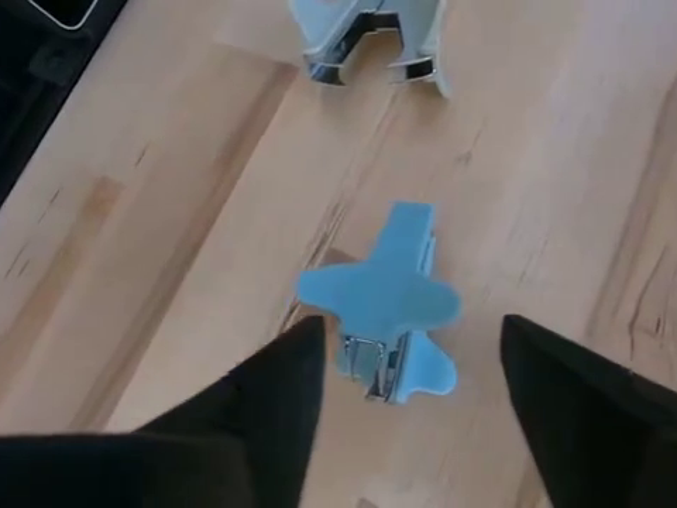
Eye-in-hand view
The left-right offset of the pale blue staple remover located at (x=389, y=302) with respect to the end effector is 0.8 cm to the left.
In the eye-in-hand camera, the up/down gap between the gripper's aim and the pale blue staple remover located at (x=389, y=302) is 0.7 cm up.
